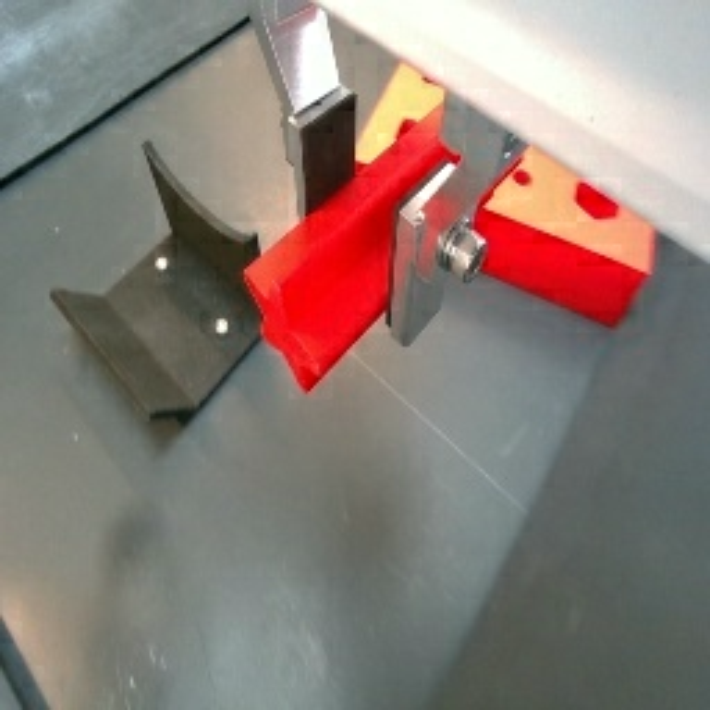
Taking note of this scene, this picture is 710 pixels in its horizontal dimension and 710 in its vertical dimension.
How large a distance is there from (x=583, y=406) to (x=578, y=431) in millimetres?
22

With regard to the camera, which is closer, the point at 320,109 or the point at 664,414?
the point at 320,109

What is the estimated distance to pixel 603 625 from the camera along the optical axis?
19.9 centimetres

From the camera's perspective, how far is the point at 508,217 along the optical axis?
321 mm

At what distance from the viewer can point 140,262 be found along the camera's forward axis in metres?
0.36

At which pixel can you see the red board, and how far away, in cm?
(569, 237), 31.2 cm

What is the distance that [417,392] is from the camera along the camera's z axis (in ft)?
1.04

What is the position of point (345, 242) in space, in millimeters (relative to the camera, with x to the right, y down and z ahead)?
(-1, -25, 131)

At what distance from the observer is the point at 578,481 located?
262mm

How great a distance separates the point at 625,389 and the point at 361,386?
0.581 feet

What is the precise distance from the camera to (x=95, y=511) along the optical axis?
28.0 centimetres

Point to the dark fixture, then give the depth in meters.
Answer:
(167,292), 0.347 meters

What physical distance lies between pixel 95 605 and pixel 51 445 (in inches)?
3.82

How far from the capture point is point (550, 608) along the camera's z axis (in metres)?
0.22

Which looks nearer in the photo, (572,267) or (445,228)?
(445,228)

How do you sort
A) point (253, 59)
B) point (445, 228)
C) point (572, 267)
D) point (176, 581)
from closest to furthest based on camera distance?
point (445, 228) < point (176, 581) < point (572, 267) < point (253, 59)

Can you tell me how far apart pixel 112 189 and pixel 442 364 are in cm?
33.1

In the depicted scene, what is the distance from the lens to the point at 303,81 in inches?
4.93

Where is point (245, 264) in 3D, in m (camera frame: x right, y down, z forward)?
(-0.071, -0.047, 0.302)
